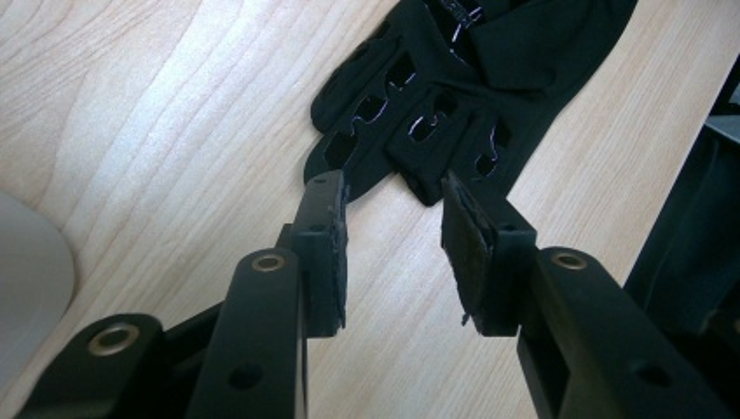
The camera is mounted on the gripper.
Question: What's the depth of the spot at pixel (615, 72) in this frame, in cm? Roughly is fine.
Answer: 22

Question: The spot at pixel (143, 63) — depth, in cm? Roughly is fine.
Answer: 16

Question: Camera-to-spot at pixel (116, 65) range, in cm? Roughly is fine.
Answer: 16

Question: Work out how far the grey rectangular bin @ (27, 262) is from the camera's viewpoint. Report lengths in cm. Roughly is fine.
Answer: 12

Question: For the spot at pixel (206, 325) and the spot at pixel (685, 377), which is farther from the camera?
Answer: spot at pixel (206, 325)

